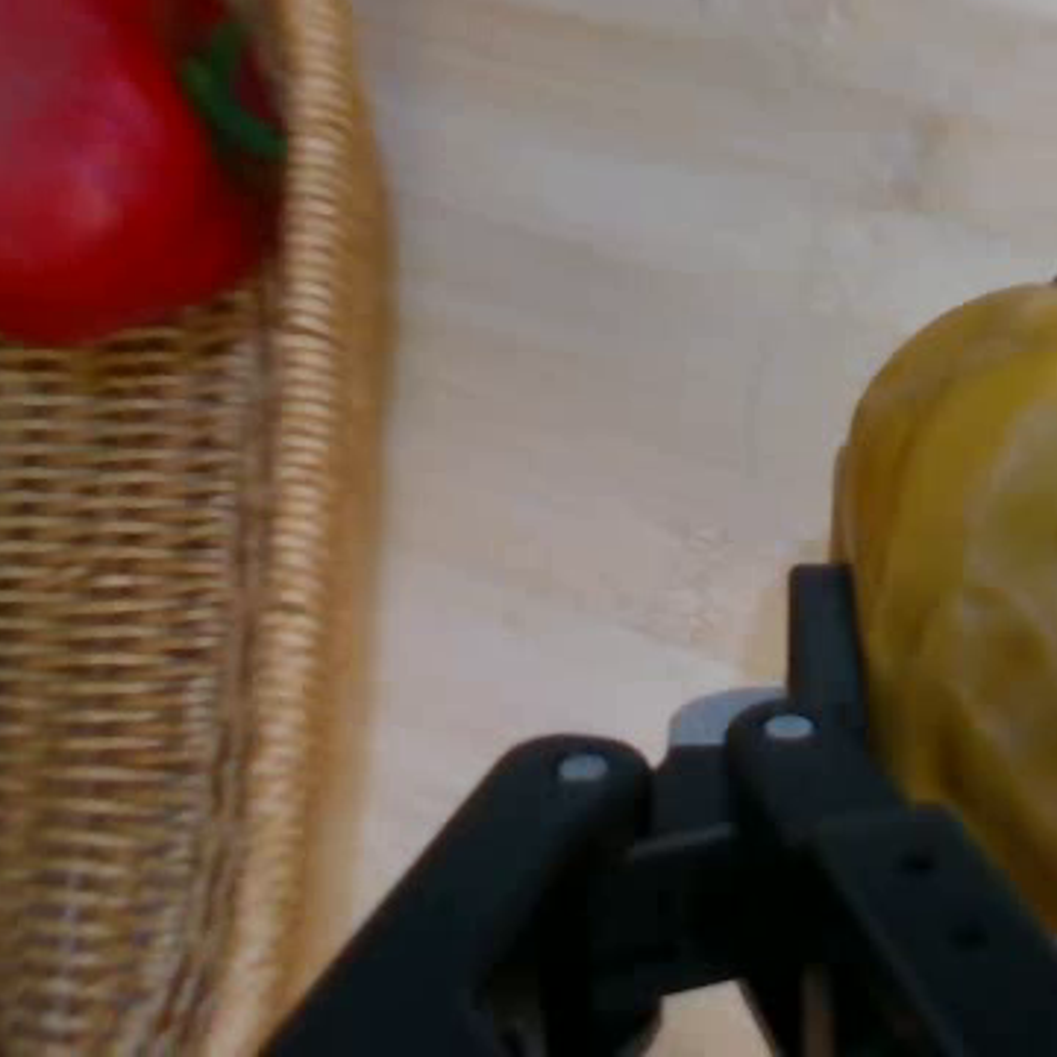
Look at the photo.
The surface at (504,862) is 20.9 cm above the tabletop.
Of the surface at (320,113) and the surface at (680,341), the surface at (320,113) is higher.
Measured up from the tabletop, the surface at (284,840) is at 7.4 cm.
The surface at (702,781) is 18.6 cm above the tabletop.
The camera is 32.8 cm above the tabletop.
